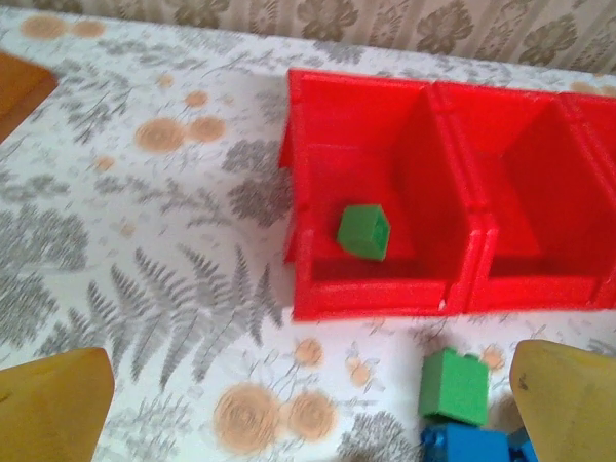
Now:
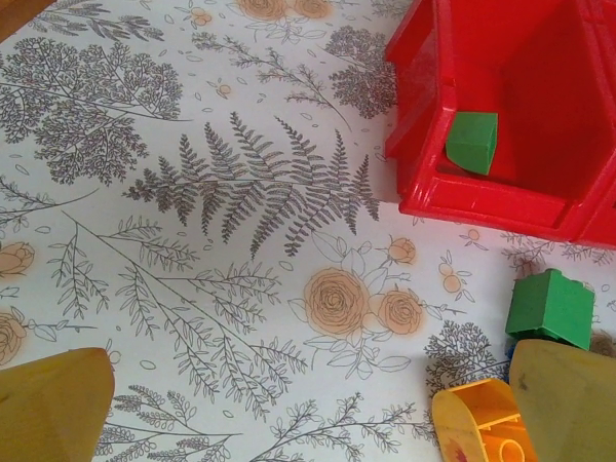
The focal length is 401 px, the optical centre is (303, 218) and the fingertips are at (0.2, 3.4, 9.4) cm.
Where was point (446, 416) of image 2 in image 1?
out of view
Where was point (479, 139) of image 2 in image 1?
[364, 232]
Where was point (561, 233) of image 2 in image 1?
[450, 310]
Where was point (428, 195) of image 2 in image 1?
[313, 304]
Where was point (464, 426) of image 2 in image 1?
out of view
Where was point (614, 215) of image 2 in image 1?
[492, 284]
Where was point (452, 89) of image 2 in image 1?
[308, 213]
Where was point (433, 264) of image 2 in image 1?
[341, 359]
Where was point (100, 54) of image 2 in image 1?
[9, 220]
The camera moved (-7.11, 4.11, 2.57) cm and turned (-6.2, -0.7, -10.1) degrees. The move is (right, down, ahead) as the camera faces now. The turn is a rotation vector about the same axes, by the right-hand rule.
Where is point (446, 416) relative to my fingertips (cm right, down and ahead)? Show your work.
In image 1: out of view, so can't triangulate
Depth by eye ~ 20.7 cm
Right of the camera = (x - centre x) * depth / focal length = (446 - 303) * 20.7 / 401 = 7.4 cm
Down from the camera = (y - centre y) * depth / focal length = (416 - 218) * 20.7 / 401 = 10.2 cm
From the fingertips = (right, down, depth) - fingertips = (7.4, 10.2, 20.7) - (0.2, 3.4, 9.4) = (7.2, 6.8, 11.3) cm
Would closing now pinch that exact spot? no
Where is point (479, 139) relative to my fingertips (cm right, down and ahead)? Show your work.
In image 1: (364, 232)
Lens distortion: small
With the camera's turn undone = (364, 232) rotated by (6.2, 0.7, 10.1) degrees = (369, 200)
Parallax in x = 369 - 479 = -110 px
Pixels from centre = 369 - 303 = 66 px
Depth = (focal length * move right - pixels from centre * move ahead) / parallax = (401 * (-7.11) - 66 * 2.57) / (-110) = (-2851.11 - 169.62) / (-110) = -3020.73 / (-110) = 27.5 cm
Right of the camera ~ 12.2 cm
Down from the camera ~ -5.5 cm
From the fingertips = (right, down, depth) - fingertips = (12.2, -5.5, 27.5) - (0.2, 3.4, 9.4) = (12.0, -8.9, 18.1) cm
Would closing now pinch that exact spot? no
